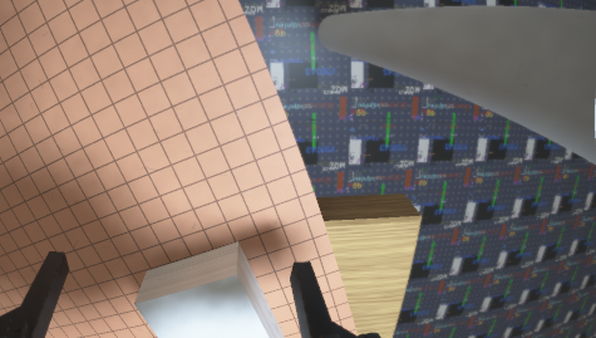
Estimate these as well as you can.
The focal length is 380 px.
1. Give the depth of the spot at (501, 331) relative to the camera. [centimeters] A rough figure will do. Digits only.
137
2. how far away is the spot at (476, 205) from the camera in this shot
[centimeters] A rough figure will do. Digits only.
111
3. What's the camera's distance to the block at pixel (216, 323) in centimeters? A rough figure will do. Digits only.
16
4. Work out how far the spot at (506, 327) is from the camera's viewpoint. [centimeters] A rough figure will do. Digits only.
136
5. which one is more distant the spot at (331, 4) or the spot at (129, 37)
spot at (331, 4)
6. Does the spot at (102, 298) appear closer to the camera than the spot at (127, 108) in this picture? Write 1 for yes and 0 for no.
0
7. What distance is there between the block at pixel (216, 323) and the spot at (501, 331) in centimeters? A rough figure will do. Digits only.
163
